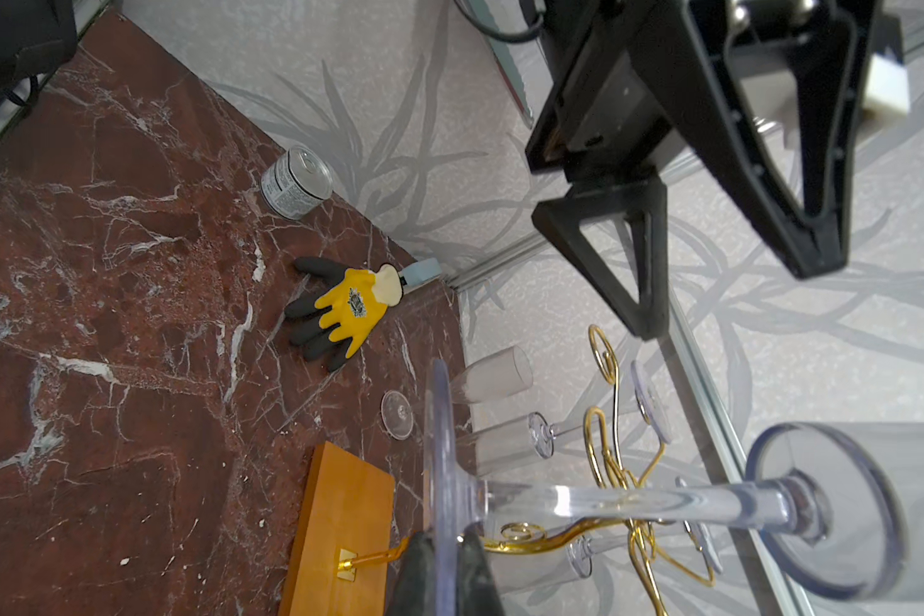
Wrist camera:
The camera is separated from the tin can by 21.6 in.
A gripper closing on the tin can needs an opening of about 3.7 in.
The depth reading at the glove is 22.9 in.
